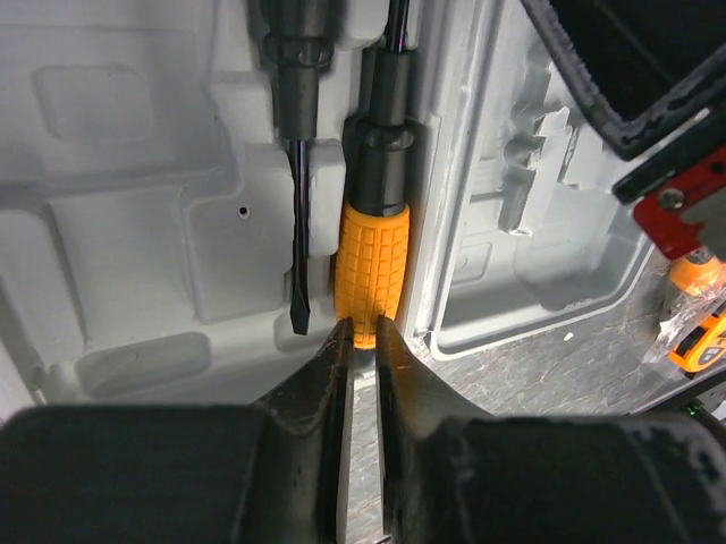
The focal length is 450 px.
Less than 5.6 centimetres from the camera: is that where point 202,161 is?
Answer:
nope
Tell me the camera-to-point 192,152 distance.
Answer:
11.1 centimetres
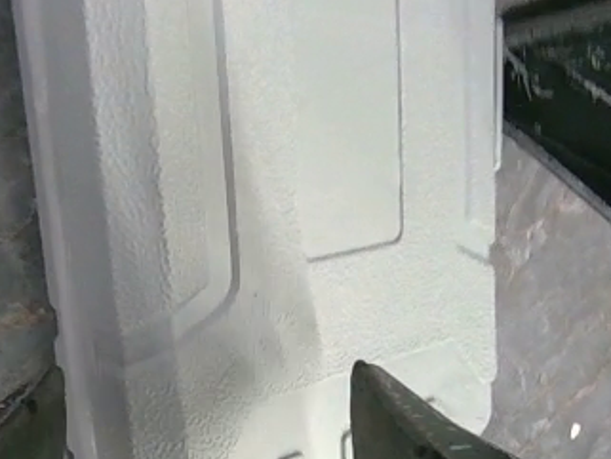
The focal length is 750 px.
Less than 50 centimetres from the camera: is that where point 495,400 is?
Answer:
yep
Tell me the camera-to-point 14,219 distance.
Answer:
16.7 centimetres
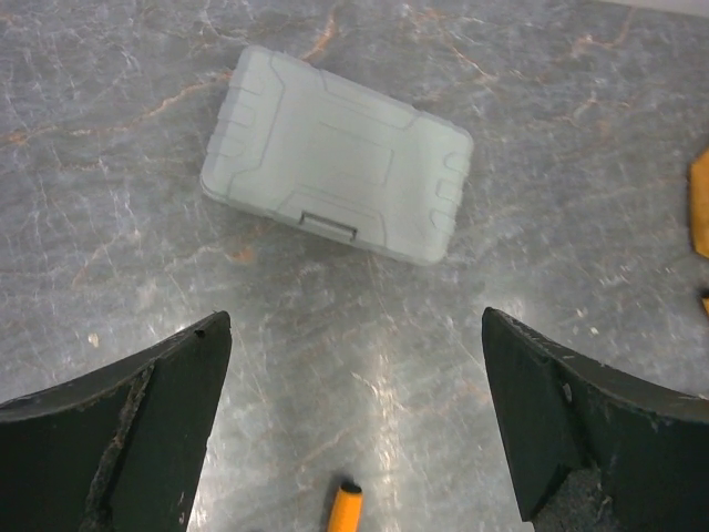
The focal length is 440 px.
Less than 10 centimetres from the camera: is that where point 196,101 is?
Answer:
nope
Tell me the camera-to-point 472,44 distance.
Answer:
41.7 centimetres
